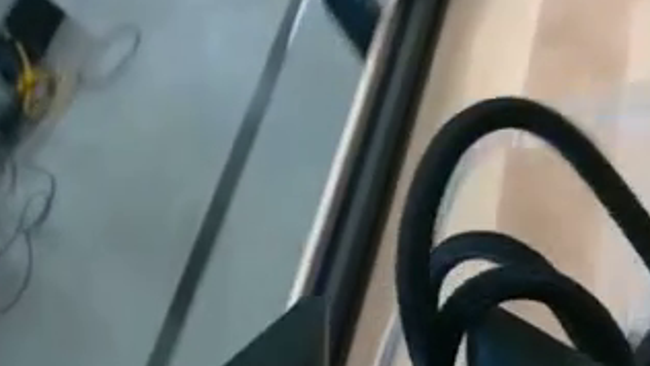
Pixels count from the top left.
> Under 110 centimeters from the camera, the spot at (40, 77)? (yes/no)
No
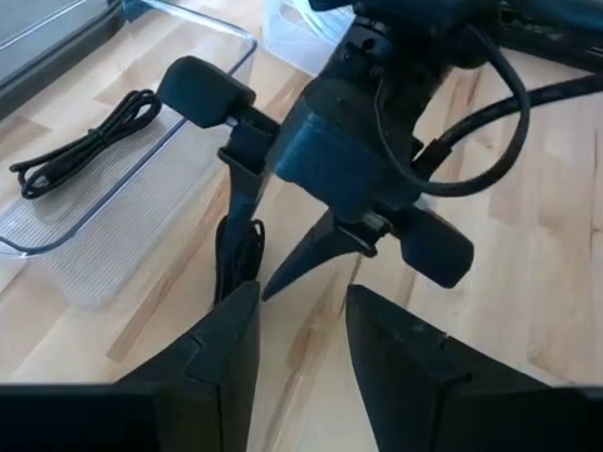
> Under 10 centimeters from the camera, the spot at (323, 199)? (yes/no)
No
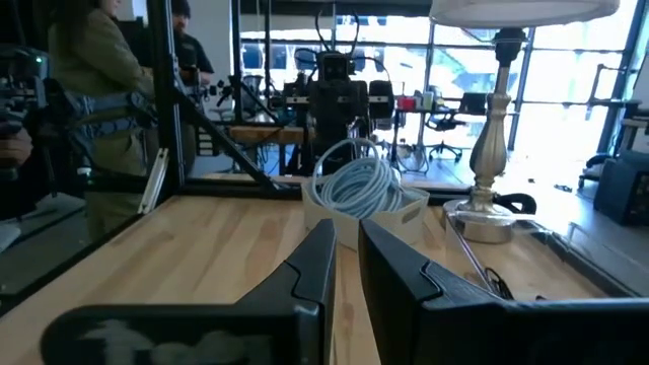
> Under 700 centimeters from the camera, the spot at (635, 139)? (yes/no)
Yes
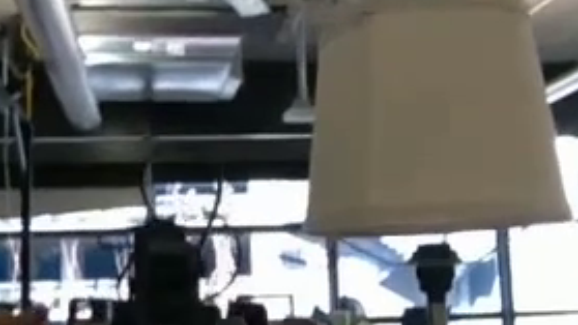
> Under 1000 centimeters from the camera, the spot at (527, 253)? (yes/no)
Yes
